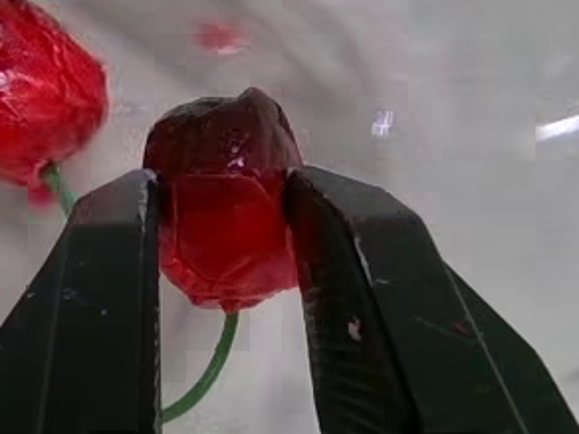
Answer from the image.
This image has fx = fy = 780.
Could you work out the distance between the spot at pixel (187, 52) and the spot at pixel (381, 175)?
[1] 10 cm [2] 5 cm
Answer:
2
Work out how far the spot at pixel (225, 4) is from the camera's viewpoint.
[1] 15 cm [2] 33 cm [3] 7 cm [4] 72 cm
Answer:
1
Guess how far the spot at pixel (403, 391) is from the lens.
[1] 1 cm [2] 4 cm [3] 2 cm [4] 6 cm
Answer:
4
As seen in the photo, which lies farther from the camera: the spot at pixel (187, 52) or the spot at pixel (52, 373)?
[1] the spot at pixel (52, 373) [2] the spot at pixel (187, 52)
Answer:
2
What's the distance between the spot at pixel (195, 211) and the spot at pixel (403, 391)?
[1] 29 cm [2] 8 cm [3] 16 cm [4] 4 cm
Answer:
4
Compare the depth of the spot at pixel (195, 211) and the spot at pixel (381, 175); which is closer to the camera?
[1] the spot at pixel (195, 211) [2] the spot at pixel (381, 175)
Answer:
1
